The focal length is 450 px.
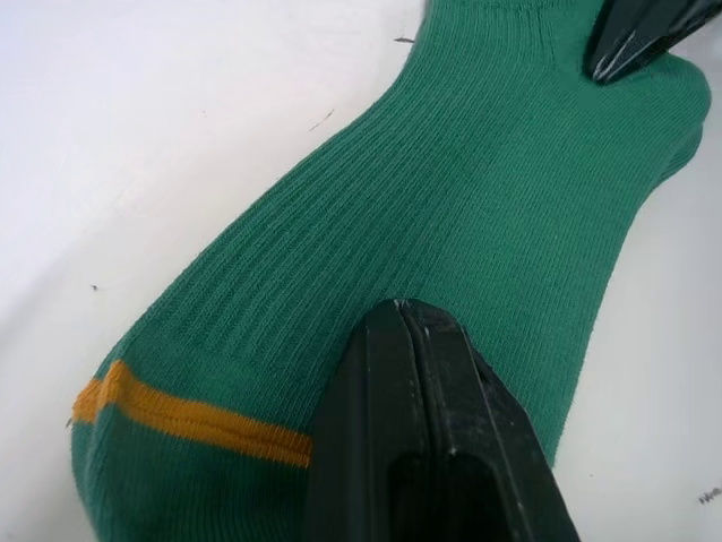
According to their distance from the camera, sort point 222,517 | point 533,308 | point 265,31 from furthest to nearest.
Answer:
point 265,31
point 533,308
point 222,517

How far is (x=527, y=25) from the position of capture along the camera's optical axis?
131 millimetres

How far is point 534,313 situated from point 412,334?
4.1 cm

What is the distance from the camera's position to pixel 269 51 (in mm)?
137

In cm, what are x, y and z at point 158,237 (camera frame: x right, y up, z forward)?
(-5.0, 0.8, 11.0)

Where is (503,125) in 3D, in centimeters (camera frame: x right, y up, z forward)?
(3.8, 3.9, 11.9)

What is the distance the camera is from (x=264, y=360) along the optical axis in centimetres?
8.5

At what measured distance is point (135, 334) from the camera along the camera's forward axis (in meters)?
0.07

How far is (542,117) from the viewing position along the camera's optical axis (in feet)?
0.41

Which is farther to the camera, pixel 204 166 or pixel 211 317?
pixel 204 166

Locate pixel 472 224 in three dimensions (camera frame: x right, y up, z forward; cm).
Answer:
(2.7, 1.1, 10.9)

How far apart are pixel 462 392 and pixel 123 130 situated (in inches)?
4.43

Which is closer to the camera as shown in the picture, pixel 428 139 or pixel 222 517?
pixel 222 517

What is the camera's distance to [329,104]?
132mm

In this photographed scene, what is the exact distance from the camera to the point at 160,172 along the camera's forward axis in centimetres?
11.7

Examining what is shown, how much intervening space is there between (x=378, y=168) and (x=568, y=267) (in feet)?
0.17

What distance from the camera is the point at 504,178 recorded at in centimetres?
11.5

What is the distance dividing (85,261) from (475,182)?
0.318ft

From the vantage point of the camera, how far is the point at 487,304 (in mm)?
100

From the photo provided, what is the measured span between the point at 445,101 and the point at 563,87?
39 millimetres

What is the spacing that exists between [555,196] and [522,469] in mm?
80

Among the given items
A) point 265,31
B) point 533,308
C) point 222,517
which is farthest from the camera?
point 265,31
